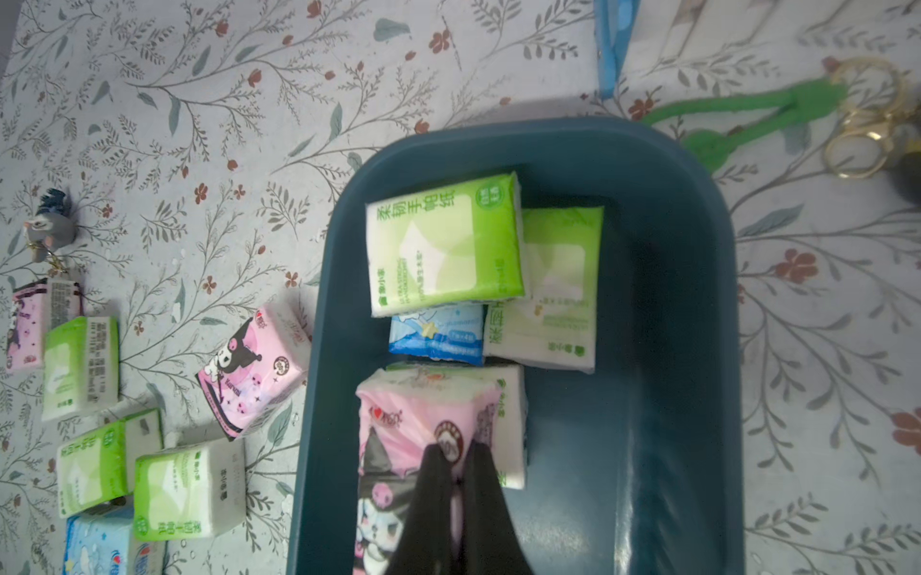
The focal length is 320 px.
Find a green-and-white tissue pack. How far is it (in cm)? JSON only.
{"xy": [442, 234], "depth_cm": 14.1}
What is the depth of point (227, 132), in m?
0.282
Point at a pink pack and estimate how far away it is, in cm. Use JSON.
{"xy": [254, 372], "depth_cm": 20.4}
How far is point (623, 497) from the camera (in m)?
0.161
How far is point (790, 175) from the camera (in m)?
0.159
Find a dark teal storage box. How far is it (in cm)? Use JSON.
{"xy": [628, 501], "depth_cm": 16.0}
